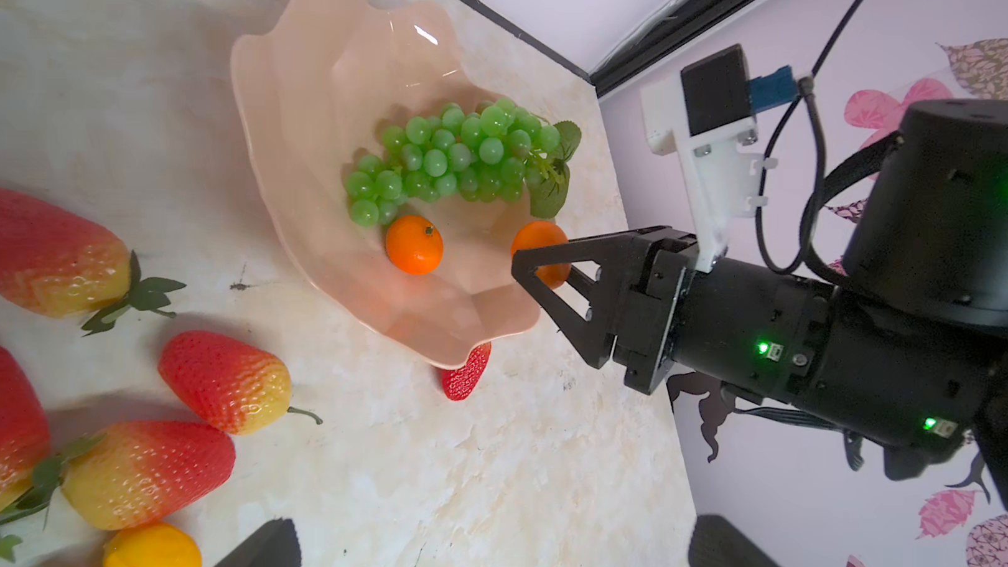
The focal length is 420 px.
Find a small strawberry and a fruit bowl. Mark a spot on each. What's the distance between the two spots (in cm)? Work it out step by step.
Small strawberry: pixel (453, 384), depth ~ 31.5 cm
Fruit bowl: pixel (350, 65), depth ~ 29.1 cm
Difference in the image plane ~ 22.3 cm
Depth difference = 31.5 - 29.1 = 2.4 cm
Total distance = sqrt(difference in the image plane**2 + depth difference**2) = sqrt(22.3**2 + 2.4**2) = 22.4 cm
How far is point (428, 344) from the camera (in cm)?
25.7
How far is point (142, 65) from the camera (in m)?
0.223
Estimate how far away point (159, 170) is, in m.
0.219
